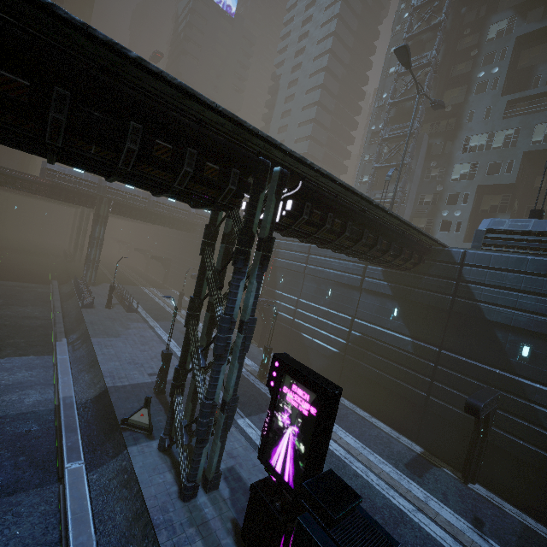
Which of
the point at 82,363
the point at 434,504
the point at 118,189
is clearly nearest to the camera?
the point at 434,504

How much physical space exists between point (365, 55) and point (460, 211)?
141 ft

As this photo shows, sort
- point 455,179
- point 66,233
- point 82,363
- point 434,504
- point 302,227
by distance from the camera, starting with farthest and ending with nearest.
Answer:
point 66,233 > point 455,179 > point 82,363 > point 434,504 > point 302,227

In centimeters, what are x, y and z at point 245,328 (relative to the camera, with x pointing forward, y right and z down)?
(975, -99, 197)

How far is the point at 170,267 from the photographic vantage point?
5028cm

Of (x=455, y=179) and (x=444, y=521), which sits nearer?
(x=444, y=521)

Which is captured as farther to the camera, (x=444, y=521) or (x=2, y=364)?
(x=2, y=364)

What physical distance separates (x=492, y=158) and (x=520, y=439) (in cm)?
2625

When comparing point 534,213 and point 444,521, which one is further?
point 534,213

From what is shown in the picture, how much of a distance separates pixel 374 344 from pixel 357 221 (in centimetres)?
1062

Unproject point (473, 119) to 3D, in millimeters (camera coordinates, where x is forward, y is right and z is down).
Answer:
(29203, 21400, -16472)

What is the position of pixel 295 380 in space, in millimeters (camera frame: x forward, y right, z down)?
(7805, 622, 3061)

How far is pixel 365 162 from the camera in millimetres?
38844

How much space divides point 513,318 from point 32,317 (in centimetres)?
3591

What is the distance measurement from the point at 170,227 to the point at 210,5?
58171mm

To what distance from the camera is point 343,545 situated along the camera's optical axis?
5.61 metres

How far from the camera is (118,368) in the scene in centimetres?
1731

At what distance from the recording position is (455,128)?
30469 mm

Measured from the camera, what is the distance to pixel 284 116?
5528 cm

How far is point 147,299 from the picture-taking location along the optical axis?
3650 centimetres

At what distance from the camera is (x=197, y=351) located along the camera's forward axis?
33.8 feet

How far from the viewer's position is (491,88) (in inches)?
1119

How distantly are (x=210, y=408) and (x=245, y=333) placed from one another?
2742 millimetres
